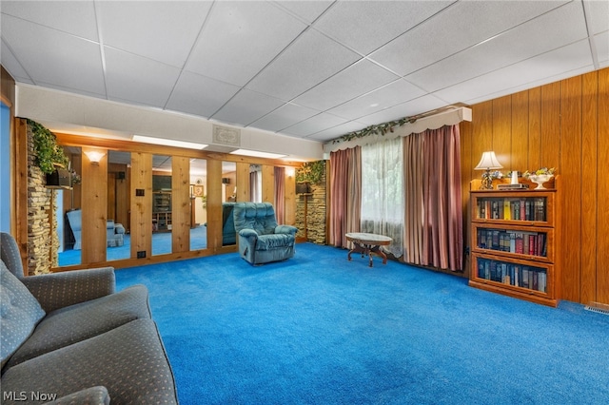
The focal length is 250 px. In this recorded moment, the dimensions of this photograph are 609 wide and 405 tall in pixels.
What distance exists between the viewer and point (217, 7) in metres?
1.81

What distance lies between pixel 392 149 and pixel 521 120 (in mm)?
1812

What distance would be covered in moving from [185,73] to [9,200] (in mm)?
2343

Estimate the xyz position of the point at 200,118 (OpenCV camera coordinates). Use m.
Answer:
(-1.77, -1.43, 4.27)

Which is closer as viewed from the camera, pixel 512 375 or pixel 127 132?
pixel 512 375

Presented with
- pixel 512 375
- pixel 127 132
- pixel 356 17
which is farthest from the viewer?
pixel 127 132

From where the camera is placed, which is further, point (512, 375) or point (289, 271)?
point (289, 271)

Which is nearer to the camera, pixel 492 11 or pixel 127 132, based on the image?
pixel 492 11

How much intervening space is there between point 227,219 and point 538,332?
4856 millimetres

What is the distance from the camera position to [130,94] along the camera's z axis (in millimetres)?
3285

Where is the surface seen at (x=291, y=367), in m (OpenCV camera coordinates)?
(-0.09, 1.11, 1.69)

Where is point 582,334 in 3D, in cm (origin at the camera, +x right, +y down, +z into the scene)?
(235, 111, 212)

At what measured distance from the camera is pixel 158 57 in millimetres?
2434

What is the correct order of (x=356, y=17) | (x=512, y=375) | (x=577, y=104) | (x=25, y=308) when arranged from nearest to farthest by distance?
(x=25, y=308) < (x=512, y=375) < (x=356, y=17) < (x=577, y=104)

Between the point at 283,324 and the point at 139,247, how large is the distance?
10.9 feet

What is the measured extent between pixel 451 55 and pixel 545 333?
103 inches

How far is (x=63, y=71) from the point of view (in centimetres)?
268

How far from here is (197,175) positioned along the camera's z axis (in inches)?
352

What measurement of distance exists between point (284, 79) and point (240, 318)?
8.50ft

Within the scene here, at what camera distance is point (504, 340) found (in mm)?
2018

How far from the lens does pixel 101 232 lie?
3.99 meters

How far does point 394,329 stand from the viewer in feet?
7.14

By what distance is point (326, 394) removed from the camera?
4.79 ft
